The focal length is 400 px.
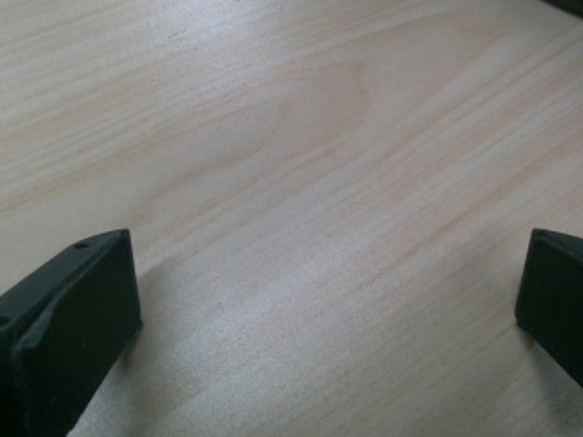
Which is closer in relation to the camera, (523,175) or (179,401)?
(179,401)

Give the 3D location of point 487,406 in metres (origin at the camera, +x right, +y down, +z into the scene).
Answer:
(0.047, 0.046, 0.096)

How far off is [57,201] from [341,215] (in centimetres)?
8.8

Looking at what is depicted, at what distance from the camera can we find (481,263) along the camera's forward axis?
11.3cm

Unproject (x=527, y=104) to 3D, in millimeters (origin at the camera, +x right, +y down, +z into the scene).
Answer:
(84, -40, 141)

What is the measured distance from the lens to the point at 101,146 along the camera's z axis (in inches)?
5.17

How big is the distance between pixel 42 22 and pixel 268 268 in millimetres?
141

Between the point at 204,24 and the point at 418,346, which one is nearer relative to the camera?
the point at 418,346

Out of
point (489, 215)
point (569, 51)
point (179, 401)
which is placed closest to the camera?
point (179, 401)

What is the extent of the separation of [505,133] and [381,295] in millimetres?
74

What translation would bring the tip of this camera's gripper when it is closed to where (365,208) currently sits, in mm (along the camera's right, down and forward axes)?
(14, -11, 8)

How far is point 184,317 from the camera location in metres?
0.106

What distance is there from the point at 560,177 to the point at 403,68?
66mm

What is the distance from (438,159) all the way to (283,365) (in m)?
0.081

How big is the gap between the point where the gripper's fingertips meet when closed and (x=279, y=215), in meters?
0.016

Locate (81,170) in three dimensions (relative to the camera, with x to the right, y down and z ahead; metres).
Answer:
(-0.068, -0.016, 0.127)

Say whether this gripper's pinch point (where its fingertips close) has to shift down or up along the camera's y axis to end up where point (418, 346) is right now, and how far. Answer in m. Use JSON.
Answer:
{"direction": "down", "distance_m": 0.026}

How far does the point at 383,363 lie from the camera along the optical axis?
0.100m

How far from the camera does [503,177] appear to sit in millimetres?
127

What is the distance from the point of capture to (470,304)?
107 mm

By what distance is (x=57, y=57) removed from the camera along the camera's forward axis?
150 mm

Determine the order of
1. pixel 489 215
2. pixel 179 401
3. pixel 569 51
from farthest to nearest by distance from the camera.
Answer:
pixel 569 51, pixel 489 215, pixel 179 401

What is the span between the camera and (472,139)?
133 mm

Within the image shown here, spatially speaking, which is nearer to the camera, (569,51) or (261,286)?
(261,286)

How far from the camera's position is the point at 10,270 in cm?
11.1

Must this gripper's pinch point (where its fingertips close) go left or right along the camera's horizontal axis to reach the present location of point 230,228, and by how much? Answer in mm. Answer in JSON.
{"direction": "left", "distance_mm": 26}

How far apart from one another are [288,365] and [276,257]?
1.16 inches
